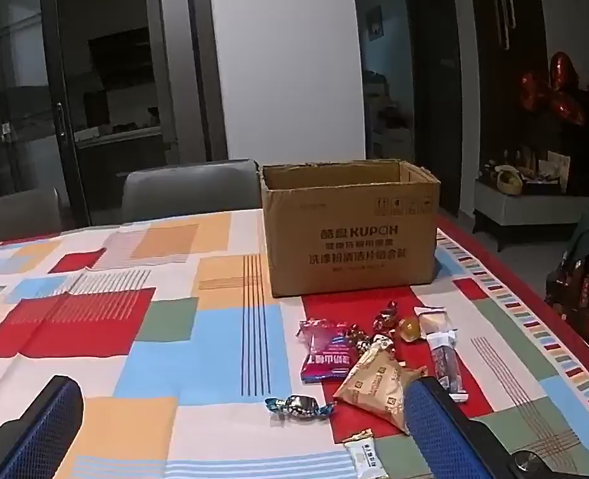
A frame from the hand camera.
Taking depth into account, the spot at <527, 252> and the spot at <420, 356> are 2.4 m apart.
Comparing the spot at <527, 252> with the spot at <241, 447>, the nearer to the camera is the spot at <241, 447>.
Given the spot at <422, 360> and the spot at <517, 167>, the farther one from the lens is the spot at <517, 167>.
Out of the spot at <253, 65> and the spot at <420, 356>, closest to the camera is the spot at <420, 356>.
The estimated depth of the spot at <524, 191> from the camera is 2.3 m.
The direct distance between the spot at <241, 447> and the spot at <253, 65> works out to 1.5 m.
